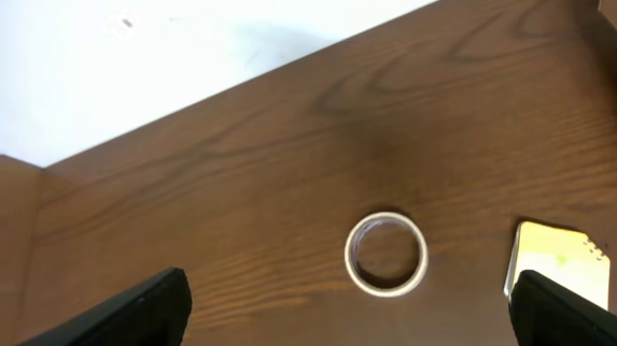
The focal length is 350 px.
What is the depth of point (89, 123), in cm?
56.2
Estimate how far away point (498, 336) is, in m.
0.344
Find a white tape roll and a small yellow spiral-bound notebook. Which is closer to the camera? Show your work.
White tape roll: pixel (383, 217), depth ~ 40.0 cm
Small yellow spiral-bound notebook: pixel (554, 250), depth ~ 34.2 cm
Depths: 34.2 < 40.0
Answer: small yellow spiral-bound notebook
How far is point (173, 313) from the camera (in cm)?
8.9
